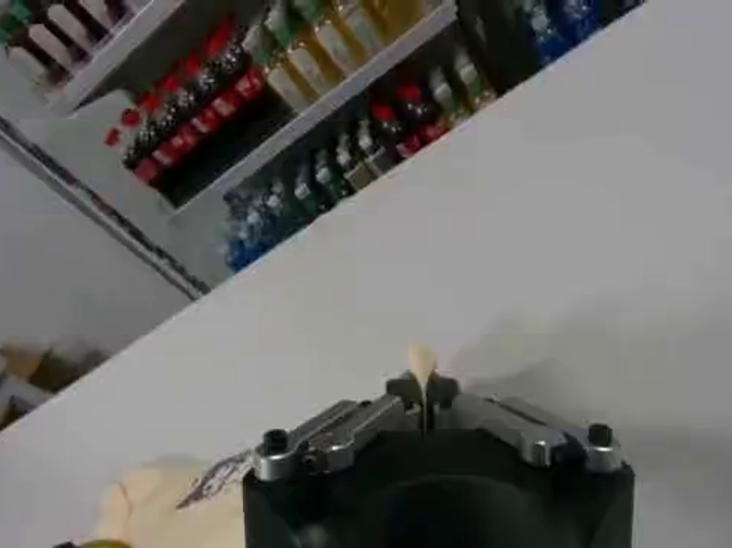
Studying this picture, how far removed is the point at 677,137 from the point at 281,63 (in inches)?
40.96

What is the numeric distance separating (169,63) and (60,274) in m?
1.30

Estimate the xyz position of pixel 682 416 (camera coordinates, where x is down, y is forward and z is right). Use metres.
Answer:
(0.049, 0.159, 0.109)

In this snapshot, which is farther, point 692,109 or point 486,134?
point 486,134

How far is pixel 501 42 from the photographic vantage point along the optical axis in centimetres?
100.6

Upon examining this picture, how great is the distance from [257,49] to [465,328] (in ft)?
3.50

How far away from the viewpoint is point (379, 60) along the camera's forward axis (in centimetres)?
108.8

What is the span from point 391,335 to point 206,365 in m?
0.21

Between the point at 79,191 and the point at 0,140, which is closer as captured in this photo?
the point at 79,191

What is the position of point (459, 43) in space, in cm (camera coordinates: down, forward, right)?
(-58.5, 124.8, 24.0)

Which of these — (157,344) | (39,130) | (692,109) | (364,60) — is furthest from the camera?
(39,130)

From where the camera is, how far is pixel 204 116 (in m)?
1.22

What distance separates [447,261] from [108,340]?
2.59 meters

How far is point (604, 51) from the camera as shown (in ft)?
1.16

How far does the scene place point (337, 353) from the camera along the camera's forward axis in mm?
317

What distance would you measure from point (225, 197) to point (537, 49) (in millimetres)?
1030

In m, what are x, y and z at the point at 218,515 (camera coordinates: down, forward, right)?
(0.139, 0.288, -0.084)

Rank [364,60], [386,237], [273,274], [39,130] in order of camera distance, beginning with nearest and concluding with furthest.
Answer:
[386,237] → [273,274] → [364,60] → [39,130]

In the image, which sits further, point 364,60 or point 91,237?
point 91,237

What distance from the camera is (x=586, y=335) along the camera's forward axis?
0.675ft

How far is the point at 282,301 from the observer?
1.373ft

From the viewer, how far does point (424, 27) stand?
104.8cm

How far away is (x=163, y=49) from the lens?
4.648 ft
